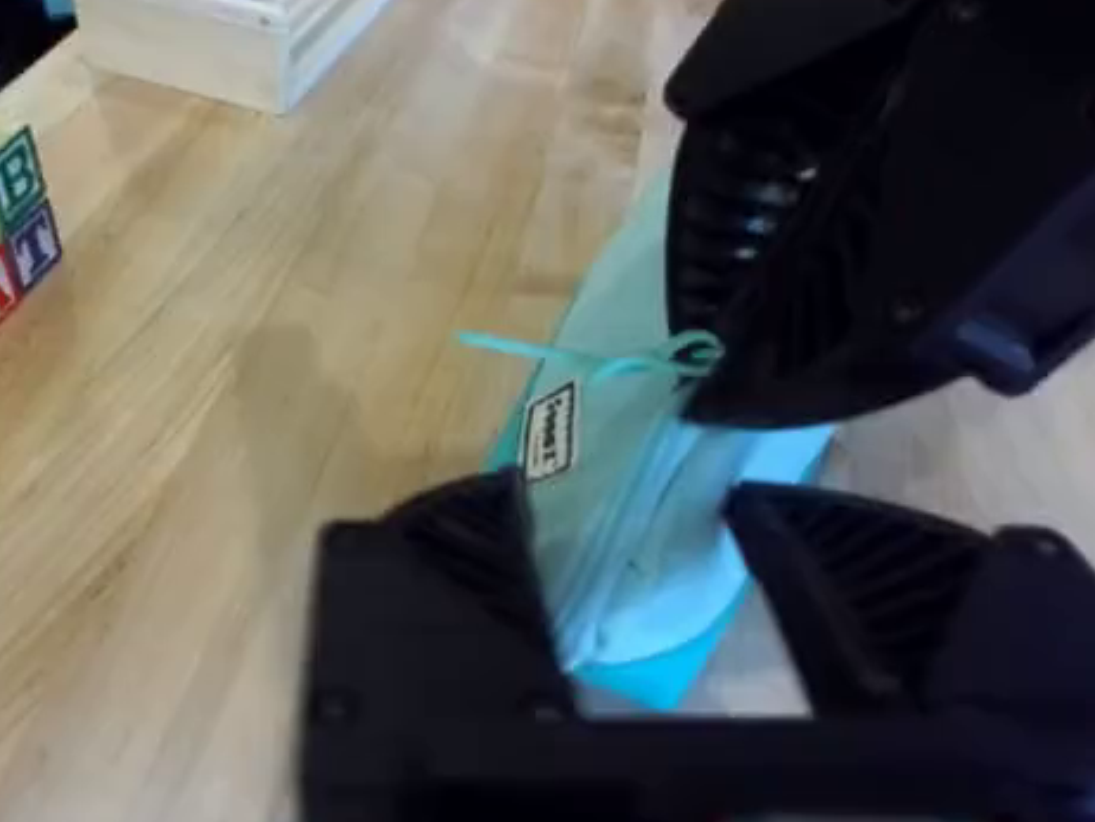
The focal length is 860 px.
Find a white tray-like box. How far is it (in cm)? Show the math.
Location: (233, 22)
Edges: (84, 46), (347, 46)
Size in the image = 347 - 84 = 263 px
Actual size ~ 13.7 cm
Depth = focal length * actual size / size in the image = 860 * 13.7 / 263 = 44.8 cm
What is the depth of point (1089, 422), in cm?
34.8
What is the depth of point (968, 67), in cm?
12.6
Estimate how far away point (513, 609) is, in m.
0.12
